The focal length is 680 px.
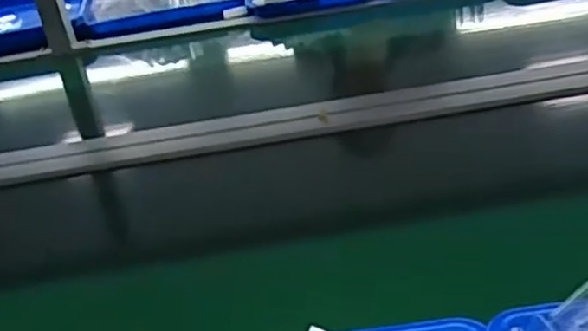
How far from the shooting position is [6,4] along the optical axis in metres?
1.592

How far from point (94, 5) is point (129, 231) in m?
0.502

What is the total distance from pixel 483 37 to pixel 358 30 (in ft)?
1.441

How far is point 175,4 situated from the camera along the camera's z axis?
1367mm

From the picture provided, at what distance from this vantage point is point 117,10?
1.385 meters

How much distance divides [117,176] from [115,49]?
0.267 metres

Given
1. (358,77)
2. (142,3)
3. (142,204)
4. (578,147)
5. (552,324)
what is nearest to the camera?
(552,324)

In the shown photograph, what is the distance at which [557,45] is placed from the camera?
2.119 meters

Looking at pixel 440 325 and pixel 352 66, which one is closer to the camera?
pixel 440 325

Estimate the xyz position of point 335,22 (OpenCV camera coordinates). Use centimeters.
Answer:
(8.6, -29.6, 140.1)

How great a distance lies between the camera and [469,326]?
1.634 ft

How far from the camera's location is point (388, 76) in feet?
6.712

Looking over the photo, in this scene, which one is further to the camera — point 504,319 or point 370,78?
point 370,78

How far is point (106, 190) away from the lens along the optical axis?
1.478 meters

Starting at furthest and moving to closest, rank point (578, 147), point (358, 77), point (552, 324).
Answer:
point (358, 77), point (578, 147), point (552, 324)

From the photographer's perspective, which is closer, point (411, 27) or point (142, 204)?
point (142, 204)

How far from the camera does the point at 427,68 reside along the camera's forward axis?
2.055 meters

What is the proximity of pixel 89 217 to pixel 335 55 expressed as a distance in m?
0.861

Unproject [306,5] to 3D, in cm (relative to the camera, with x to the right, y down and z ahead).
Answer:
(2.4, -31.8, 135.4)

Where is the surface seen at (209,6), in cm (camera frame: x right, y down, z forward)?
(-17.0, -32.0, 137.7)

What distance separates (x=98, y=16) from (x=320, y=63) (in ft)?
2.659

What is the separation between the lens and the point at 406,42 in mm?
2007

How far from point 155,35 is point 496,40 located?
3.781ft
